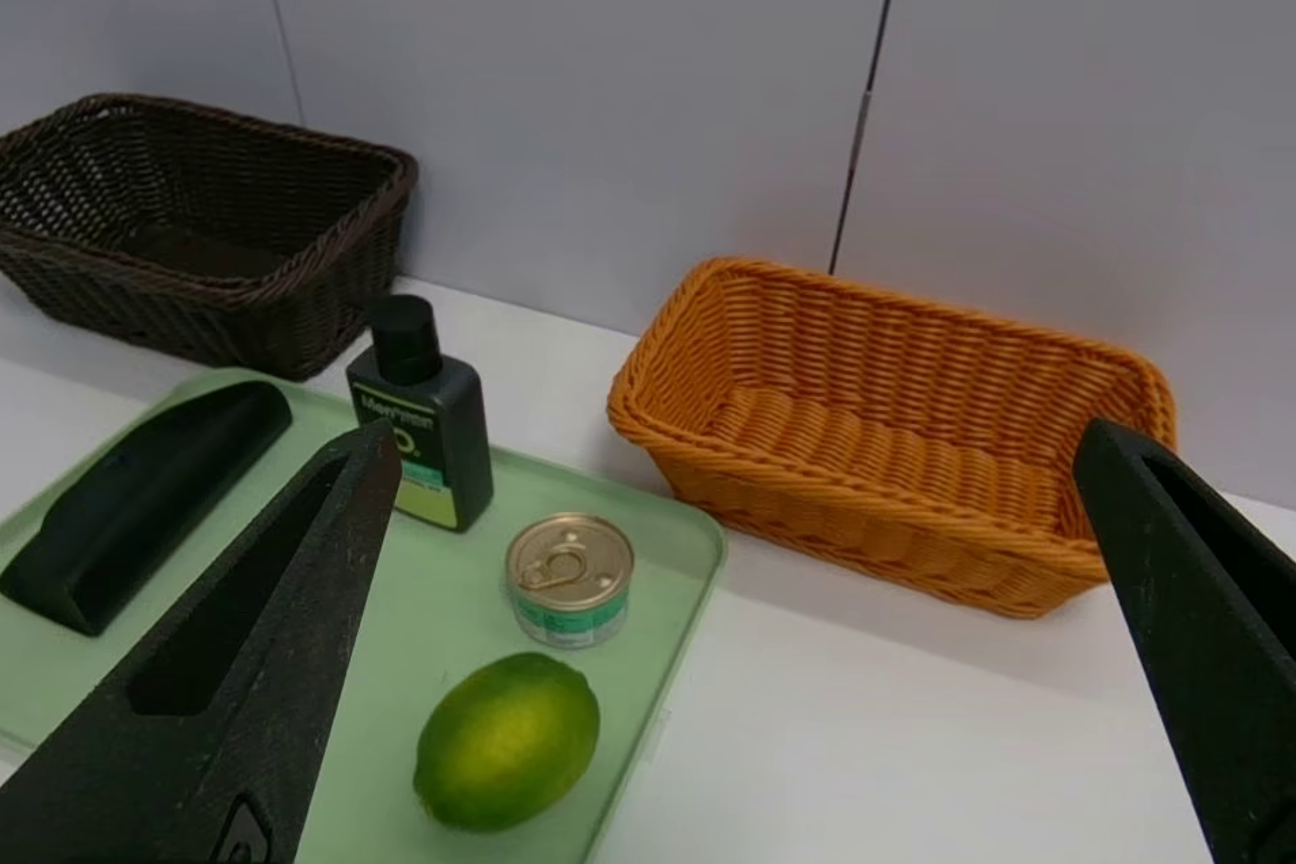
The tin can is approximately 6.1 cm in width.
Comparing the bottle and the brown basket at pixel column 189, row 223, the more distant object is the brown basket.
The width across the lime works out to 8.1 cm.
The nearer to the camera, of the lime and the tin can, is the lime.
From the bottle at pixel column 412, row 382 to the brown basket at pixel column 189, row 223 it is 42.0 cm.
